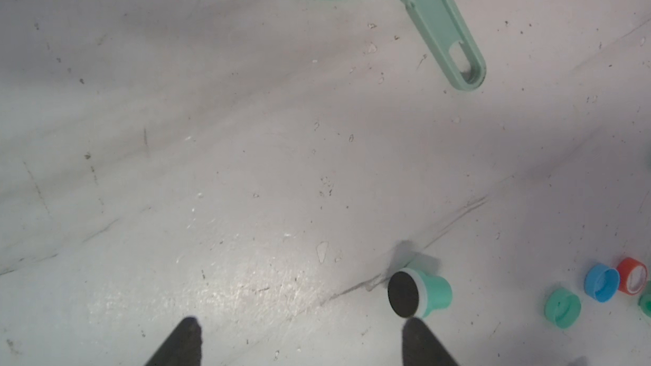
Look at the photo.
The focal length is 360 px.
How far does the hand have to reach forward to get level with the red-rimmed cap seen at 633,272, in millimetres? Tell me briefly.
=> Still 140 mm.
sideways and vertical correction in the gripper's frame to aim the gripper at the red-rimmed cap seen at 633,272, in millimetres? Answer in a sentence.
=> Shift 255 mm to the right and 125 mm down.
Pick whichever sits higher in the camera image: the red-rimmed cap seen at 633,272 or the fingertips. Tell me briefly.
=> The red-rimmed cap seen at 633,272 is higher in the camera image.
